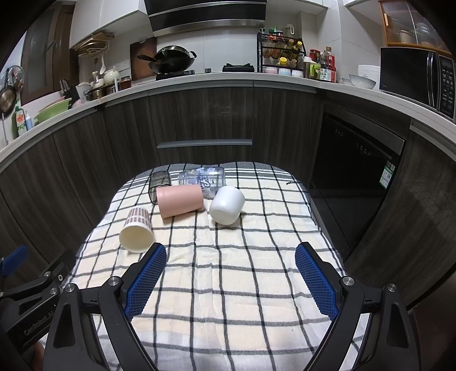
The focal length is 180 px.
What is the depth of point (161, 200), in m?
0.36
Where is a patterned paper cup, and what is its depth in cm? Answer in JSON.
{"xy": [137, 231], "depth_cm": 29.6}
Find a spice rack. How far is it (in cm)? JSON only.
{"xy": [282, 57], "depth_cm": 88.2}
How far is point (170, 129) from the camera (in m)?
0.93
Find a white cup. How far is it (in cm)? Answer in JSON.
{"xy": [227, 205], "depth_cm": 35.3}
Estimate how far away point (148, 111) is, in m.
0.86
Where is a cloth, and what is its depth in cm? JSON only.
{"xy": [228, 271], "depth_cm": 29.1}
